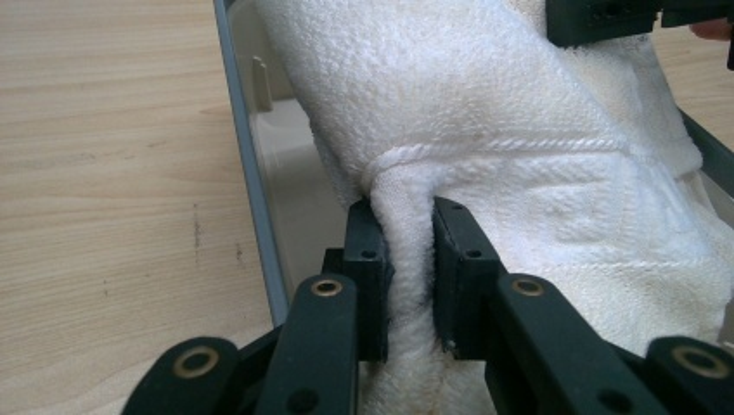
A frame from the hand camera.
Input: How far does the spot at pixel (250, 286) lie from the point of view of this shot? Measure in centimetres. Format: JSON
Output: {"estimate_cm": 19.2}
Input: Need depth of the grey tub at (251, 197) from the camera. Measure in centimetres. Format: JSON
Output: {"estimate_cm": 11.8}
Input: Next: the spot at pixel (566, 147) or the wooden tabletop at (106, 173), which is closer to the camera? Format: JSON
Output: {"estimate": "spot at pixel (566, 147)"}
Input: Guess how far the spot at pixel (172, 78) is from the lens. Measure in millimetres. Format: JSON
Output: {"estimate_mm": 279}
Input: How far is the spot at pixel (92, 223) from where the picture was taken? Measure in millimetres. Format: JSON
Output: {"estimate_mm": 201}
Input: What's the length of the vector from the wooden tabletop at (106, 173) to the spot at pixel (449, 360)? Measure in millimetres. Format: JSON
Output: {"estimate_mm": 227}
